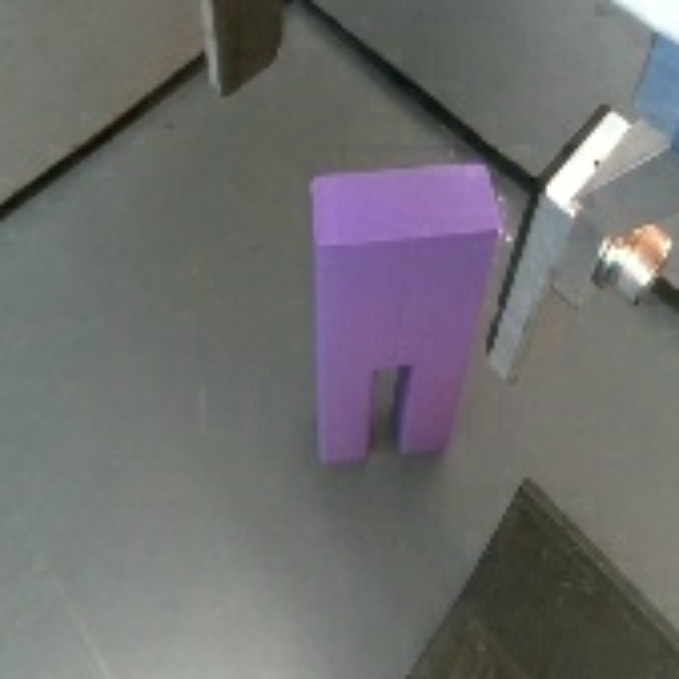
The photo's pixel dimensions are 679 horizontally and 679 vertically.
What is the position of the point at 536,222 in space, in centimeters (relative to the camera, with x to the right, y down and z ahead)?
(3.7, -1.6, 11.8)

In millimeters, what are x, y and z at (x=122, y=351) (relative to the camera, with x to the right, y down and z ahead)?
(-96, 4, 276)

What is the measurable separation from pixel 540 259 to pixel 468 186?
65mm

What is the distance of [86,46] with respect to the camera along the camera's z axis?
1.018 ft

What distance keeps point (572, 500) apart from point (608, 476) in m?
0.02

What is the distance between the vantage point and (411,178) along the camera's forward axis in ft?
0.60

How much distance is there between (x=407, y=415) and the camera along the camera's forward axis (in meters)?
0.24

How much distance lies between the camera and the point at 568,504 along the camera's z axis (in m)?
0.25

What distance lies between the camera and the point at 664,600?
0.764 feet

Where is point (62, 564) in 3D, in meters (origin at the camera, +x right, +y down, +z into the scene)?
(-0.104, 0.063, 0.236)

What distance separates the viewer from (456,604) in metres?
0.23

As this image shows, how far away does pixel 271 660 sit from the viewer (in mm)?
223

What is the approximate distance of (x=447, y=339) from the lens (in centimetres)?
20.7

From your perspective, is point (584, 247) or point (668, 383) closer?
point (584, 247)

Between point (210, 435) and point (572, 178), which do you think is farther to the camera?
point (210, 435)

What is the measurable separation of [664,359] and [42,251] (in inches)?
11.43

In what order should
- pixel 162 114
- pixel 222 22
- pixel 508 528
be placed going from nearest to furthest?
pixel 222 22, pixel 508 528, pixel 162 114

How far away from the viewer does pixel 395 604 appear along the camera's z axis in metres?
0.23

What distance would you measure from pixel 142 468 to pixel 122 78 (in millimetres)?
165

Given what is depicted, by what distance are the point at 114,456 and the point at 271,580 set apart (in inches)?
2.98

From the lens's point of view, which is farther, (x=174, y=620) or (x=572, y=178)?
(x=174, y=620)

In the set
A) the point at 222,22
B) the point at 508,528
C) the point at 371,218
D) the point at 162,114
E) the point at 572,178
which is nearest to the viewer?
the point at 572,178

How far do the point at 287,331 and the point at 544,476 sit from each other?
11.7 centimetres
